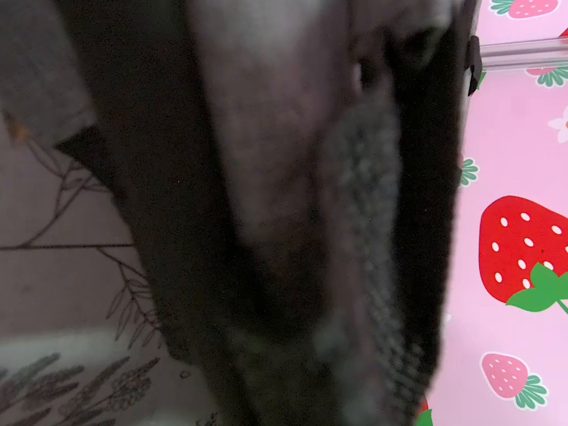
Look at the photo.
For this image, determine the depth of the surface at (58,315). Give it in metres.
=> 0.074m
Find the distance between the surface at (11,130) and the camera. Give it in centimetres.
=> 6.3cm
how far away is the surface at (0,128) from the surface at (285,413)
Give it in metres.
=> 0.071m
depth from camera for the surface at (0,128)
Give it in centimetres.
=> 6.2cm
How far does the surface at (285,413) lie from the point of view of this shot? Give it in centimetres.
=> 6.3cm
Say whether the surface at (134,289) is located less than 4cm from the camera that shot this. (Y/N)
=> N
